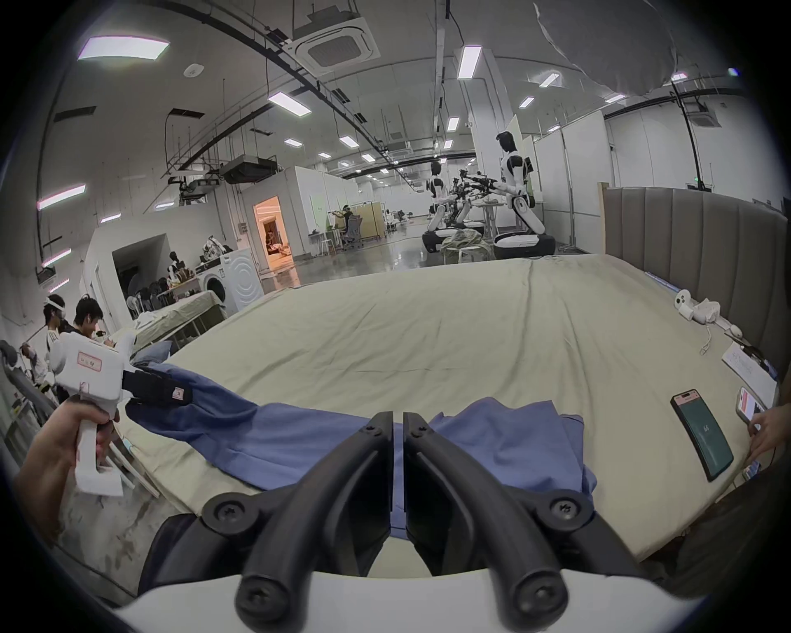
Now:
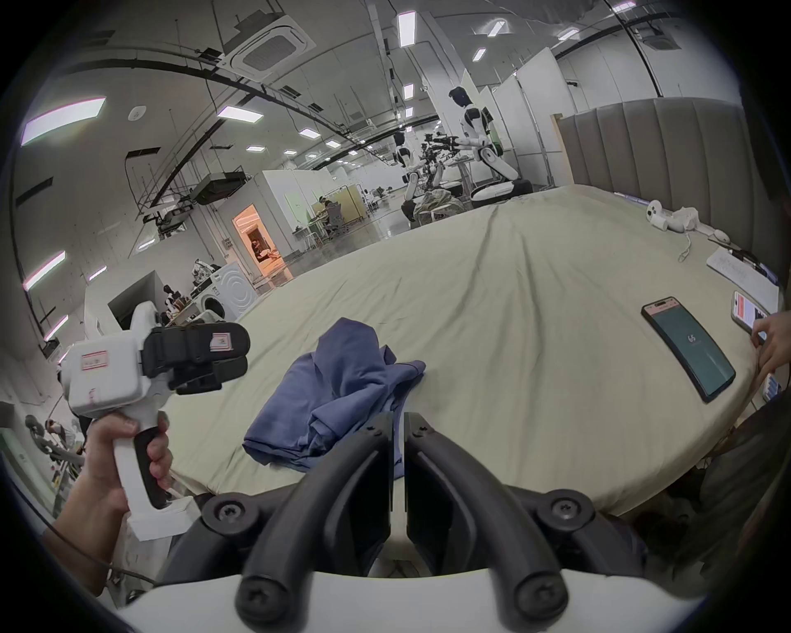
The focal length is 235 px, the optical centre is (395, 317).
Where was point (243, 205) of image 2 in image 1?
[268, 195]
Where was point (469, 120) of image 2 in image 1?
[510, 167]
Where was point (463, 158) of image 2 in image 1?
[493, 202]
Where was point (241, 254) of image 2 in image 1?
[253, 242]
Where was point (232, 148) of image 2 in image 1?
[272, 136]
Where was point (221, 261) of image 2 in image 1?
[233, 243]
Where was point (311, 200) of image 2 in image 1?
[334, 207]
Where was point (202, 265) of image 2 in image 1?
[215, 243]
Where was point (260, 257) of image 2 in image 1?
[270, 250]
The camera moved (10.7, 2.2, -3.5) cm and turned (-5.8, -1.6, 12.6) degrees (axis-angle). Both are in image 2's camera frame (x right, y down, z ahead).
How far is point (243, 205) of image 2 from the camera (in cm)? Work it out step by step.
Same point in image 1: (268, 195)
Lens distortion: too large to triangulate
Estimated depth ≈ 613.9 cm
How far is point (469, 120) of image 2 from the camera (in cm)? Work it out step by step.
Same point in image 1: (510, 167)
Lens distortion: too large to triangulate
Estimated depth ≈ 176.5 cm
